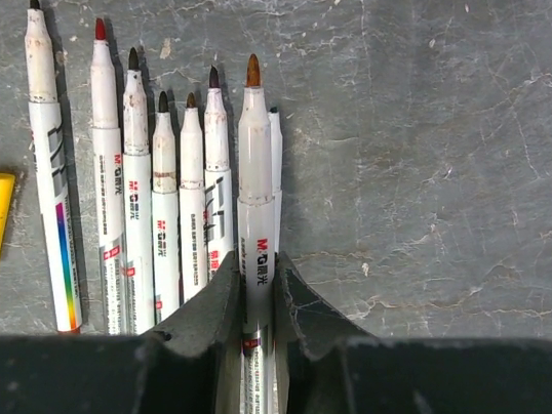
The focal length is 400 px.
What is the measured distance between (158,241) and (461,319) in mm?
142

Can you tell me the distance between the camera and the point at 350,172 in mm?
161

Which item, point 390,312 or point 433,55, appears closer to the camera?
point 433,55

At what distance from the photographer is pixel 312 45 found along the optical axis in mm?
145

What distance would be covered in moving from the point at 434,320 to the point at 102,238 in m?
0.151

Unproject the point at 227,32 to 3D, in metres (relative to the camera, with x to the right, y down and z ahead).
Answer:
(-0.017, -0.061, 0.141)

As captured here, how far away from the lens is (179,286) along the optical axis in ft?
0.532

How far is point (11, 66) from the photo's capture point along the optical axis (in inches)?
5.45

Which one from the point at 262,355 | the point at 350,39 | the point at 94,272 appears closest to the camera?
the point at 262,355

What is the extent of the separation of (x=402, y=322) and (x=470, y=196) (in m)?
0.064

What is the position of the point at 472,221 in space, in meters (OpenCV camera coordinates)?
(0.083, 0.006, 0.172)

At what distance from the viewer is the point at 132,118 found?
0.141m

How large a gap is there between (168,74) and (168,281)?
0.080 meters

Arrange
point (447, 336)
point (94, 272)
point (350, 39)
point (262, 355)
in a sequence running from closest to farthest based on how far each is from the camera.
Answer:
point (262, 355)
point (350, 39)
point (94, 272)
point (447, 336)

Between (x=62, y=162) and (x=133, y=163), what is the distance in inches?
1.06

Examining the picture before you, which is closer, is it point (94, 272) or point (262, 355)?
point (262, 355)

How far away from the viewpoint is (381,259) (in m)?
0.174

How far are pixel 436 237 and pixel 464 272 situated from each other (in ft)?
0.075

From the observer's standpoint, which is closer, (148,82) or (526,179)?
(148,82)

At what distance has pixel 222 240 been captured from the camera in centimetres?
15.6

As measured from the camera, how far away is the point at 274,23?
0.464 feet

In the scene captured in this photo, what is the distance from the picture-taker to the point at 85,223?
158 millimetres

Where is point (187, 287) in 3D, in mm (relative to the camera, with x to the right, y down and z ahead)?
(-36, 33, 160)
